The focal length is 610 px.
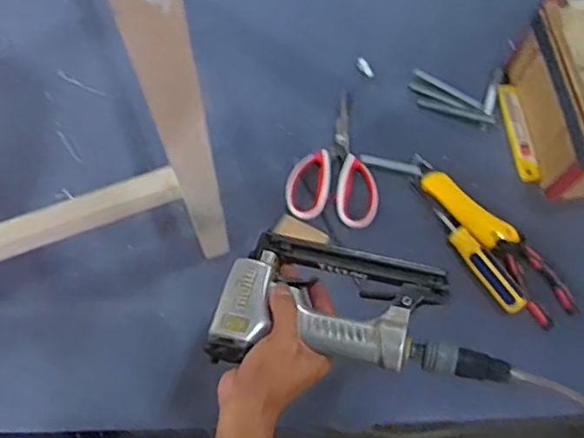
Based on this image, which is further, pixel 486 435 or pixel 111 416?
pixel 486 435

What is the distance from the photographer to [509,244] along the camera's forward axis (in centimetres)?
73.4

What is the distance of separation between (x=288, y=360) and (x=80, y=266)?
1.108ft

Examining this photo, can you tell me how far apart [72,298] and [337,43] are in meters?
0.490

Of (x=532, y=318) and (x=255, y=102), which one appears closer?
(x=532, y=318)

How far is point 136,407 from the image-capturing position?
69.8 cm

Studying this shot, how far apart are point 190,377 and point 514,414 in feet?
1.279

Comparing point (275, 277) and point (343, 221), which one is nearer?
point (275, 277)

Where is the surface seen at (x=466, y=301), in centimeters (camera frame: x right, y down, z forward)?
(21.7, 10.2, 75.4)

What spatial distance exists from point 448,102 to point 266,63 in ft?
0.839

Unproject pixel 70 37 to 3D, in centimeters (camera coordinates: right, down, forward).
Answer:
(-29.9, -24.5, 82.0)

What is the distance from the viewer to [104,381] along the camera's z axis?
707 millimetres

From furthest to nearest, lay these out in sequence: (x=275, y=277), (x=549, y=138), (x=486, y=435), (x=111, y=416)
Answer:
(x=486, y=435) → (x=549, y=138) → (x=111, y=416) → (x=275, y=277)

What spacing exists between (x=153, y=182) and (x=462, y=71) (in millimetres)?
488

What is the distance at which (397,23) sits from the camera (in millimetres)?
866

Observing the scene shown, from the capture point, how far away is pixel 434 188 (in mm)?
763

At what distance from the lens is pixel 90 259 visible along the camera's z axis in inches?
28.54

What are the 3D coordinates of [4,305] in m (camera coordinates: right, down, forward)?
(-0.337, 0.101, 0.712)

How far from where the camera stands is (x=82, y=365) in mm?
710

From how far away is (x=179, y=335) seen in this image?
708 mm

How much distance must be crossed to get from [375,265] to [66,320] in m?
0.383

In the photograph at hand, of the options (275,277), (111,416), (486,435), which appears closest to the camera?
(275,277)

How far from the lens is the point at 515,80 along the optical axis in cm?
82.2
